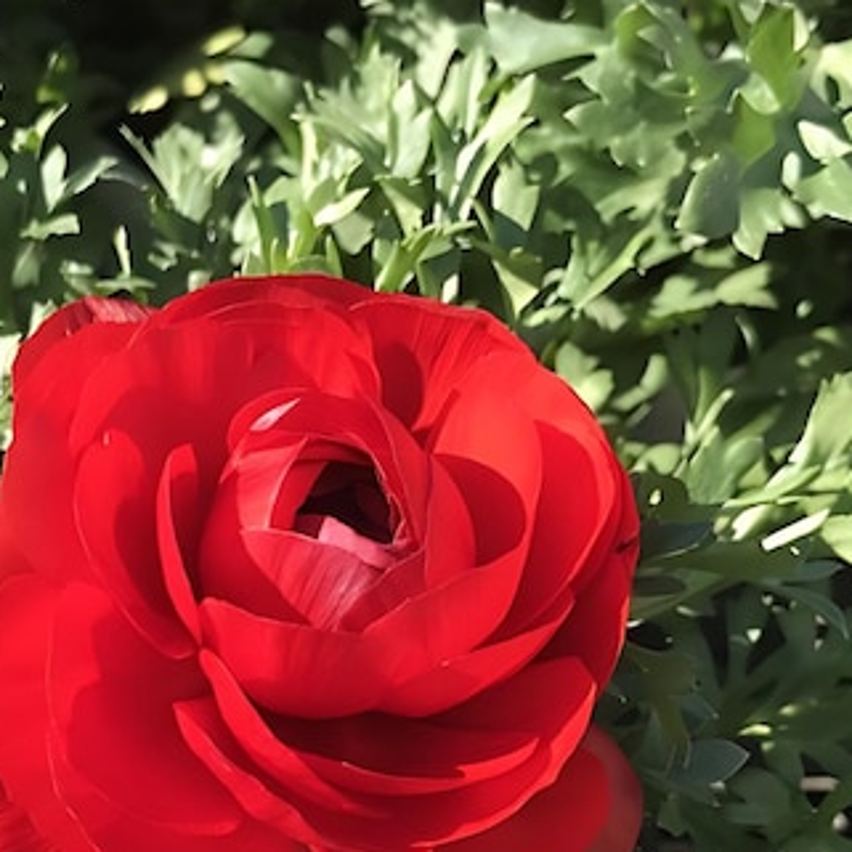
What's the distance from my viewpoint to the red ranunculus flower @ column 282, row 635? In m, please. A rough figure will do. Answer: 0.27 metres
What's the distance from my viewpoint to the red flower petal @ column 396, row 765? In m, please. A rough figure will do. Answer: 0.28 metres
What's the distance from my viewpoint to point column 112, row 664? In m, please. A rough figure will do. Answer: 0.28 metres
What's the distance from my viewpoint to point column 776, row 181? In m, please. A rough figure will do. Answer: 0.36 metres
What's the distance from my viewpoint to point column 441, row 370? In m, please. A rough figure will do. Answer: 0.29 metres
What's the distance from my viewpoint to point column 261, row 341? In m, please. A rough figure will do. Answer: 0.29 metres
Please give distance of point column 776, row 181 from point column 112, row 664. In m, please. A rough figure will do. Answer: 0.13 metres
